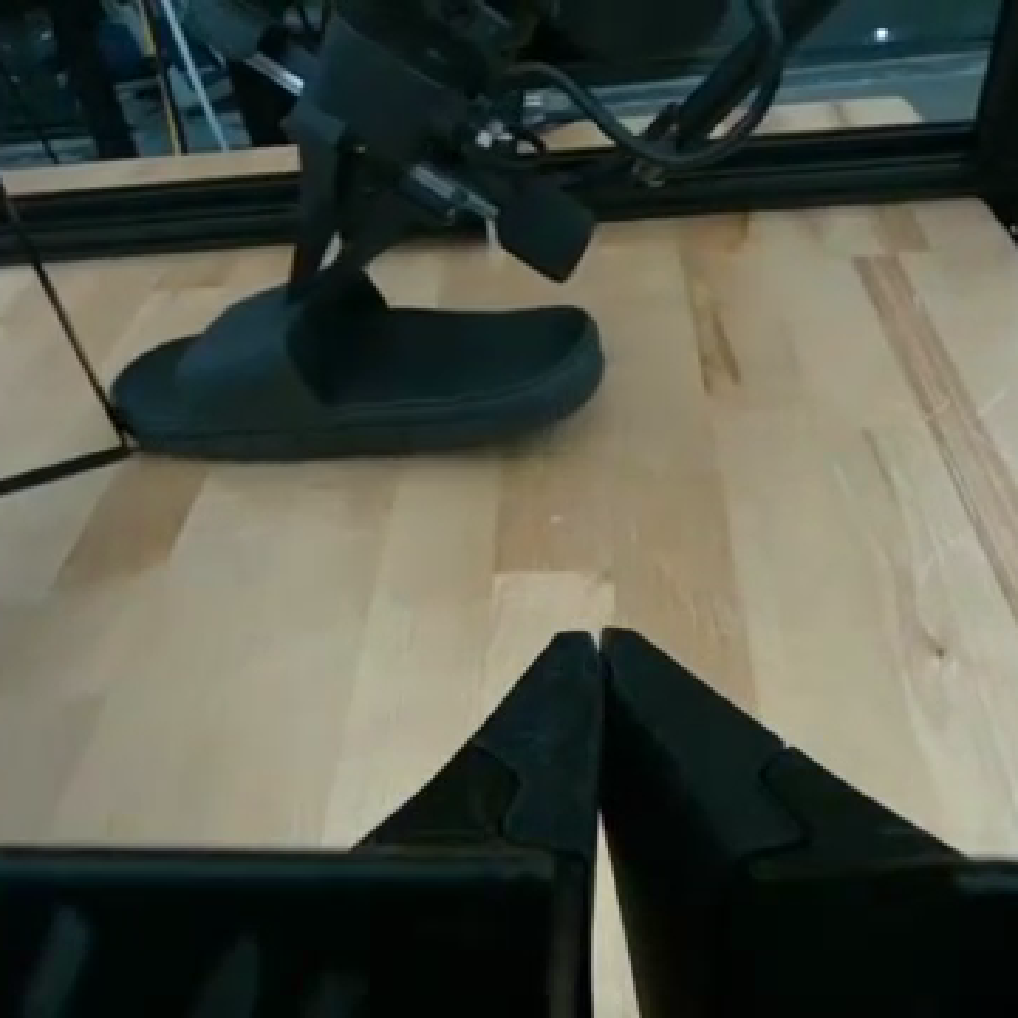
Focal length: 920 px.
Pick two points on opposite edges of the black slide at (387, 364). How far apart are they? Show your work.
Physical span ≈ 23.6 cm
Endpoints: (119, 378), (601, 353)
Span in the image = √((601 − 119)² + (378 − 353)²) = 483 px
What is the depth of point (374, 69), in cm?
33.8
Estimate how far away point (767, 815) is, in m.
0.063
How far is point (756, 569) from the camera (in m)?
0.353
